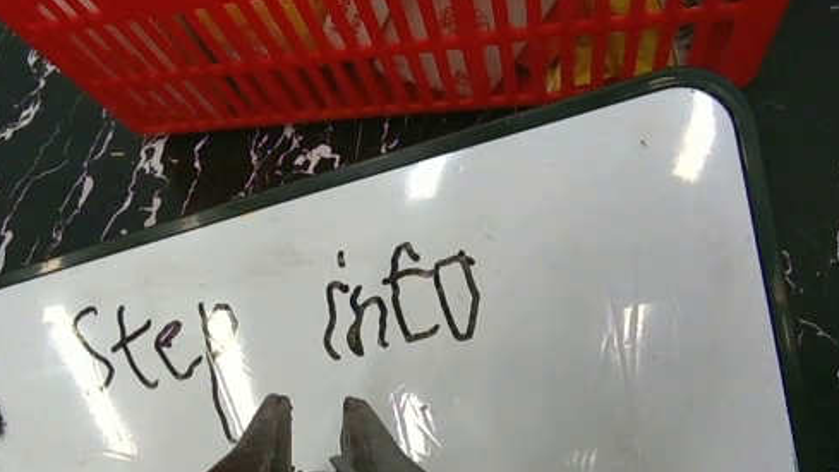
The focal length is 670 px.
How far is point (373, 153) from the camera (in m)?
0.405
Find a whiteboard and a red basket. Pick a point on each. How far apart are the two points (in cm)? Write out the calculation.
Whiteboard: pixel (572, 363), depth ≈ 20.9 cm
Red basket: pixel (198, 19), depth ≈ 34.6 cm
Offset in the image plane ≈ 22.3 cm
Depth offset = 34.6 − 20.9 = 13.7 cm
Straight-line distance = √(offset in the image plane² + depth offset²) = √(22.3² + 13.7²) = 26.2 cm
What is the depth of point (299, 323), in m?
0.229
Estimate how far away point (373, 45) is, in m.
0.341
